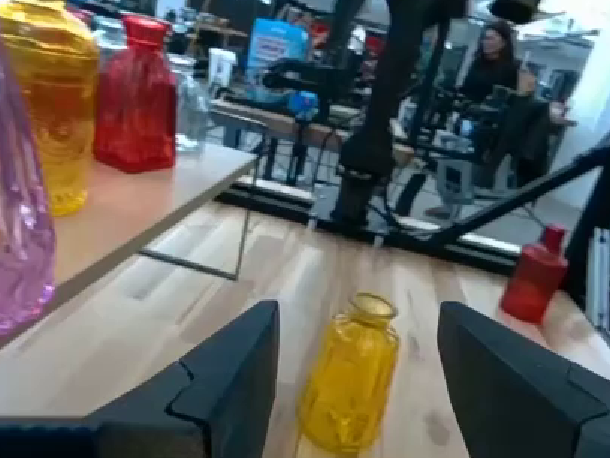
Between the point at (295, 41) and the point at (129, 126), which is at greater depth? the point at (295, 41)
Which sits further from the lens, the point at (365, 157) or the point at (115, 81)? the point at (365, 157)
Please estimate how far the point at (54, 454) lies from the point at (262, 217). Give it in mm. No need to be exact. 741 mm
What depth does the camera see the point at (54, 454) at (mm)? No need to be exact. 35 mm
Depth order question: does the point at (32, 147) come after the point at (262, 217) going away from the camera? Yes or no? no
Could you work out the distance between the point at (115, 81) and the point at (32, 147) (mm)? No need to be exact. 205 mm
